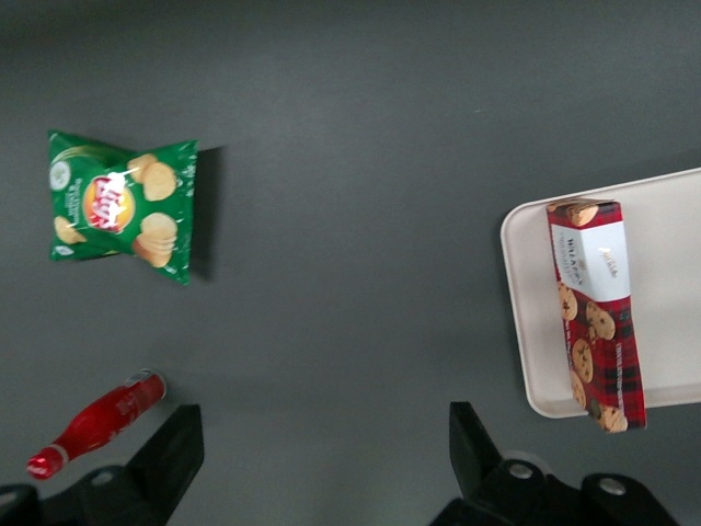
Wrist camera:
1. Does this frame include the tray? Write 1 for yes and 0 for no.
1
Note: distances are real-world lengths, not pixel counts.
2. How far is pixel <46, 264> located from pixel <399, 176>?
Close to 51.1 cm.
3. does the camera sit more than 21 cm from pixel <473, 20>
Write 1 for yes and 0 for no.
1
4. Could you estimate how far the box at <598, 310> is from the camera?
It's roughly 41.5 cm from the lens.
